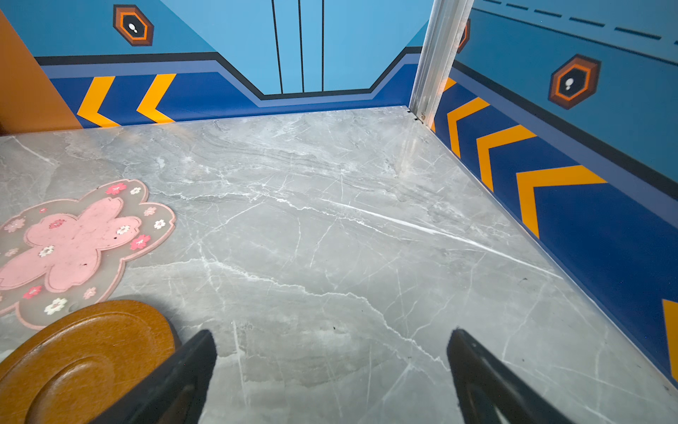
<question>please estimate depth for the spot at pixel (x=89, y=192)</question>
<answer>The spot at pixel (x=89, y=192) sits about 25.9 centimeters away.</answer>
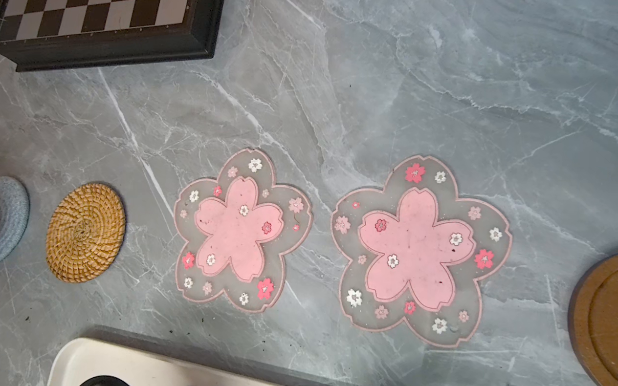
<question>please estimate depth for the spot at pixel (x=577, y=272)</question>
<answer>The spot at pixel (x=577, y=272) sits about 23.0 centimeters away.</answer>
